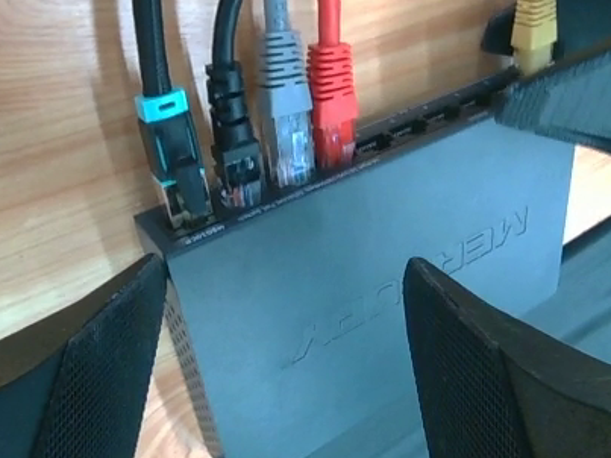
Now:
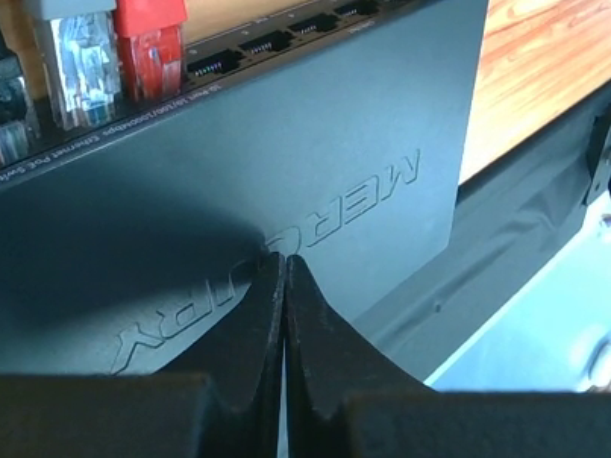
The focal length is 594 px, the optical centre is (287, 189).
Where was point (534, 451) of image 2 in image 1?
on the gripper
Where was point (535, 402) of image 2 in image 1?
on the gripper
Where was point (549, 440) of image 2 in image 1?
on the gripper
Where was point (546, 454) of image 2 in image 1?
on the gripper
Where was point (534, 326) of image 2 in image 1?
out of view
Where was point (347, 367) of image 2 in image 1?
on the gripper
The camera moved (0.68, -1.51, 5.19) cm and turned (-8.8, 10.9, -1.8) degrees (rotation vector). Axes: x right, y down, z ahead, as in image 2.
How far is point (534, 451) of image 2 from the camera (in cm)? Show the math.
In image 1: it moves with the camera, so can't triangulate
Depth by eye ≈ 3.0 cm
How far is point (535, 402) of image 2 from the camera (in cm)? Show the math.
In image 1: it moves with the camera, so can't triangulate
Depth by eye ≈ 3.2 cm
